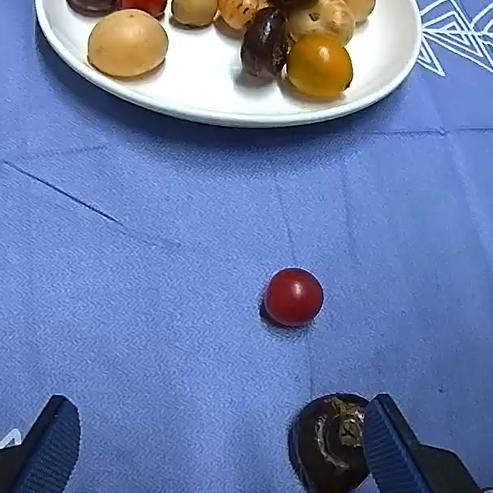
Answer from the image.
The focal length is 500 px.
How broad is the small red tomato at (293, 295)? In centimeters, please. Round it. Just the number.

3

Can you tell how far the white plate at (200, 84) is from the camera? In centimeters, please. Round it. Just the number.

28

Compute the depth of the small red tomato at (293, 295) in camera coordinates. In centimeters, please. Round it. Just the number.

23

